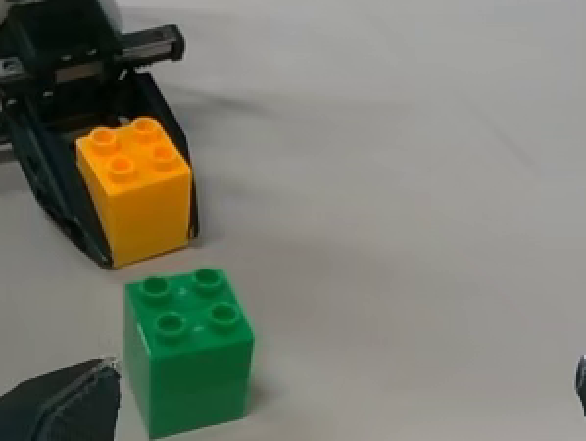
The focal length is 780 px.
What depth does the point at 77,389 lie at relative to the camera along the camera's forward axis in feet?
0.28

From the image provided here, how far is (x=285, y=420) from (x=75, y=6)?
0.18 meters

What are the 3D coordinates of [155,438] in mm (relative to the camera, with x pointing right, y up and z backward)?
(-43, -68, -235)

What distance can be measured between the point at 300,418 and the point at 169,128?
0.13m

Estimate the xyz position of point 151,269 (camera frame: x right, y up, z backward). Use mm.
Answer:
(-54, -19, -293)

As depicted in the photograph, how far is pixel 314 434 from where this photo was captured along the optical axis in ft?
0.80

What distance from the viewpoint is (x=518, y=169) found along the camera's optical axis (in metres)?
0.39

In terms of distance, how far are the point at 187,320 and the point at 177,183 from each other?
7.3 cm

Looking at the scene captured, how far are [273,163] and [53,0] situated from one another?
0.12 m

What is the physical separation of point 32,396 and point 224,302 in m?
0.15

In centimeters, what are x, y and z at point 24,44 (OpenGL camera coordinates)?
(-10.1, 6.6, -29.5)

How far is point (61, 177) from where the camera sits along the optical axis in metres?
0.29

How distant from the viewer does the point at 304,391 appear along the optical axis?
0.846ft

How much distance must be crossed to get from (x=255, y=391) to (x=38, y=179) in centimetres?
12.1

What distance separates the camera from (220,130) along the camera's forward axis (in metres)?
0.37

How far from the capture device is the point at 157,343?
22.0 cm

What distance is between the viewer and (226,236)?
12.33 inches

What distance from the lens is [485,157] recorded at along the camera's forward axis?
0.39 meters
